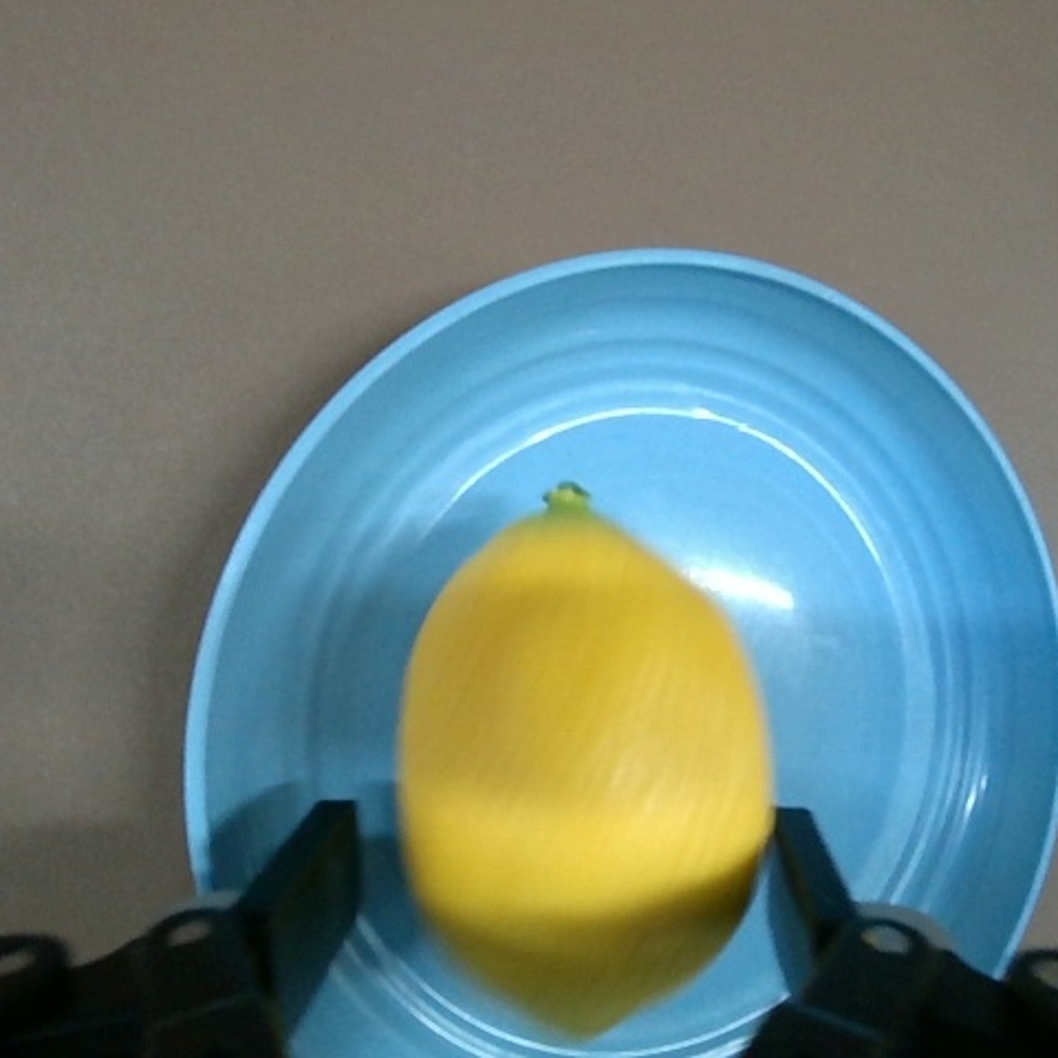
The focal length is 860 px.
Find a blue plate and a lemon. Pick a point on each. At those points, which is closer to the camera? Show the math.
Blue plate: pixel (746, 417), depth ~ 19.5 cm
Lemon: pixel (589, 759), depth ~ 11.9 cm
Compare the depths: 11.9 < 19.5
Closer to the camera: lemon
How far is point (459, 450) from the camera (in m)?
0.168
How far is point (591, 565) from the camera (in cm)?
13.0
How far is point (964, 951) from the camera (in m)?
0.204
